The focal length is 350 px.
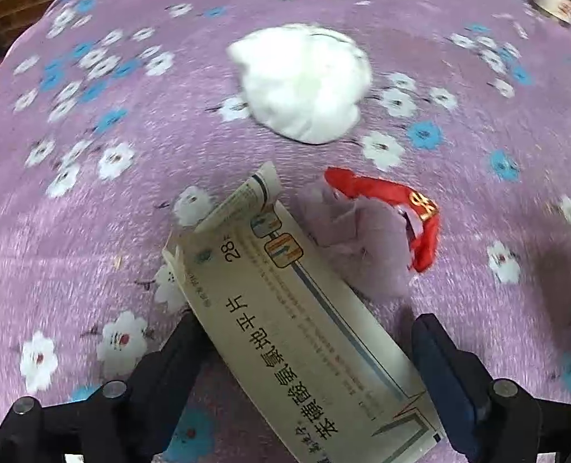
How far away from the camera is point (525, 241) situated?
14.4 cm

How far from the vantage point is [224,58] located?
20.8 centimetres

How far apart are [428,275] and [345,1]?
26.0cm

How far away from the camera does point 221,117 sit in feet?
0.590

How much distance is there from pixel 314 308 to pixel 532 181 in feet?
0.510

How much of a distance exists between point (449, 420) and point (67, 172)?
0.203 meters

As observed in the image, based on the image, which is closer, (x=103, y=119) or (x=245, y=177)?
(x=245, y=177)

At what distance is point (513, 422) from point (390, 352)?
0.053 m

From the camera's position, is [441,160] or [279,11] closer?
[441,160]

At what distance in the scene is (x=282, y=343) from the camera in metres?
0.112

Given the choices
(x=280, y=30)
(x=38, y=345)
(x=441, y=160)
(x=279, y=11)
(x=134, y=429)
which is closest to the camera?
(x=134, y=429)

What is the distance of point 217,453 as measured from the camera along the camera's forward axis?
0.102 meters

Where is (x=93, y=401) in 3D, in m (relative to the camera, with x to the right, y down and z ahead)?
(-0.049, 0.043, 0.070)

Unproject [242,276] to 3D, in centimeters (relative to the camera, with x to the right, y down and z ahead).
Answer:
(-1.6, 1.6, 12.5)

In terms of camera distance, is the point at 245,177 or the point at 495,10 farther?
the point at 495,10

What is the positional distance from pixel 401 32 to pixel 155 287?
25.8 centimetres

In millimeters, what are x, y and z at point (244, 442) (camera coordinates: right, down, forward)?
(-16, 74, 105)

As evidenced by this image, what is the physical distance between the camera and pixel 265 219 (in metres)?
0.136

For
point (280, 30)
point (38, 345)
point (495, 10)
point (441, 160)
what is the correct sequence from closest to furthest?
point (38, 345)
point (280, 30)
point (441, 160)
point (495, 10)

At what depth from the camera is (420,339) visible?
0.102 m

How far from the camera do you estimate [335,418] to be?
0.099 metres

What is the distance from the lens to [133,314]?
12.7 cm

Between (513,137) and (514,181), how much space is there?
41 mm
